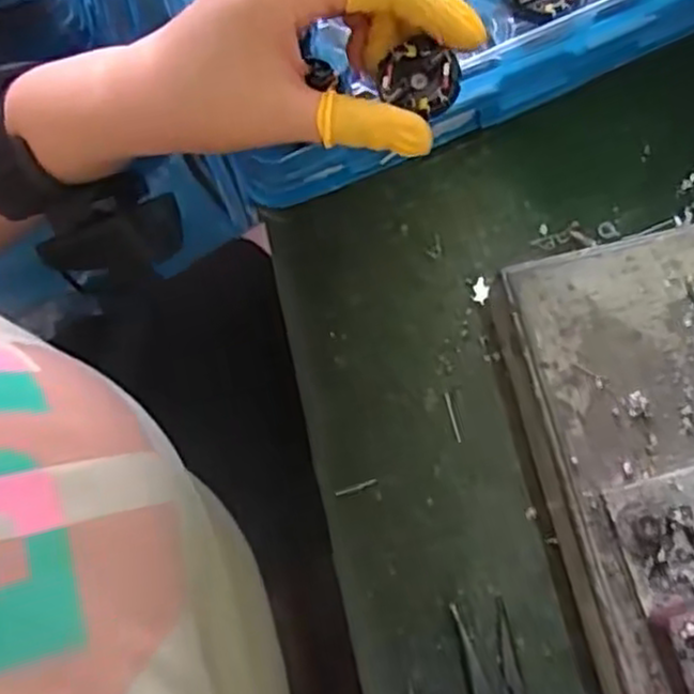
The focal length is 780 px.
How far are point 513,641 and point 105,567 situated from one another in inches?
6.33

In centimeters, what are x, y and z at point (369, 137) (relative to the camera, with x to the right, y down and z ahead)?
(0.8, -7.7, 27.7)

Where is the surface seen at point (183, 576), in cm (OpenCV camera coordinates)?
(-5.5, 7.5, 29.2)

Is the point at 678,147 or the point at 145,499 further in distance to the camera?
the point at 678,147

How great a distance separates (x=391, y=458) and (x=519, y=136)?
0.162 metres

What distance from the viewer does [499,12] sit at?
33.5cm

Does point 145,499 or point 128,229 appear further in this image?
point 128,229

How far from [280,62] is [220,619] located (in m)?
0.208

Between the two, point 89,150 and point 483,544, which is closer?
point 89,150

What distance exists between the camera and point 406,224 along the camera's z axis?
35.8 centimetres

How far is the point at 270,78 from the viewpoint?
26.8 cm

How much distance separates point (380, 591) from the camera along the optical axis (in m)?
0.338

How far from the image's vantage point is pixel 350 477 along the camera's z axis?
1.133ft

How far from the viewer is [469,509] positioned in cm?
34.1

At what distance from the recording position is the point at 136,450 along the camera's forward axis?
0.953ft

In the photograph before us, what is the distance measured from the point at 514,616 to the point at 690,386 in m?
0.114

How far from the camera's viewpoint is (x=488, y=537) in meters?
0.339

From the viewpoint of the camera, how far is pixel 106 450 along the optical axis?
0.918 ft

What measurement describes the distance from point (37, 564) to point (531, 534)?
18.8cm

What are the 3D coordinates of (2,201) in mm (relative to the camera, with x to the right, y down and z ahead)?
(-143, -62, 325)

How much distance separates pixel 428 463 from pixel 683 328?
0.387 feet
